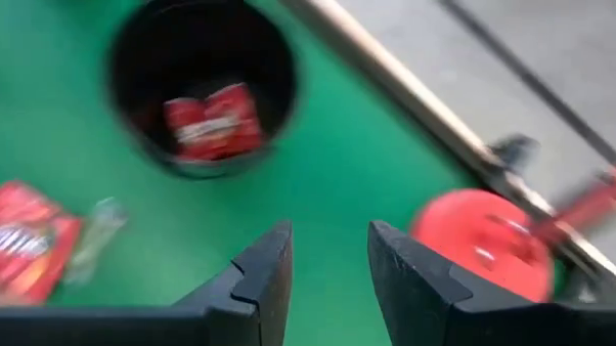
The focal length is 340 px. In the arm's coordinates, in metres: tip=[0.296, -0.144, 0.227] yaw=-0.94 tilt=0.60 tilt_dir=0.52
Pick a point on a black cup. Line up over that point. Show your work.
Black cup: pixel (193, 46)
Where the gripper would land: (300, 254)
Error right in the image: about -0.105 m
Error up in the image: about 0.185 m
Image right, in the arm's axes = (cos(yaw), sin(yaw)) = (cos(-0.94), sin(-0.94)) = (0.590, -0.808)
Image up, in the arm's axes = (-sin(yaw), cos(yaw)) = (0.808, 0.590)
Move = error right * image right + error up * image up = -0.105 * (0.590, -0.808) + 0.185 * (0.808, 0.590) = (0.088, 0.194) m
New position = tip + move = (0.296, -0.144) + (0.088, 0.194) = (0.384, 0.050) m
Distance to move = sqrt(0.088^2 + 0.194^2) = 0.213 m
Lined up before the move (within 0.02 m)? 0.213 >= 0.02, so no
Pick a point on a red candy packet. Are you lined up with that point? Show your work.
Red candy packet: pixel (214, 123)
Where the gripper would land: (300, 254)
Error right in the image: about -0.089 m
Error up in the image: about 0.128 m
Image right, in the arm's axes = (cos(yaw), sin(yaw)) = (cos(-0.94), sin(-0.94)) = (0.590, -0.808)
Image up, in the arm's axes = (-sin(yaw), cos(yaw)) = (0.808, 0.590)
Move = error right * image right + error up * image up = -0.089 * (0.590, -0.808) + 0.128 * (0.808, 0.590) = (0.051, 0.147) m
New position = tip + move = (0.296, -0.144) + (0.051, 0.147) = (0.347, 0.003) m
Distance to move = sqrt(0.051^2 + 0.147^2) = 0.156 m
Lined up (within 0.02 m)? 0.156 >= 0.02, so no
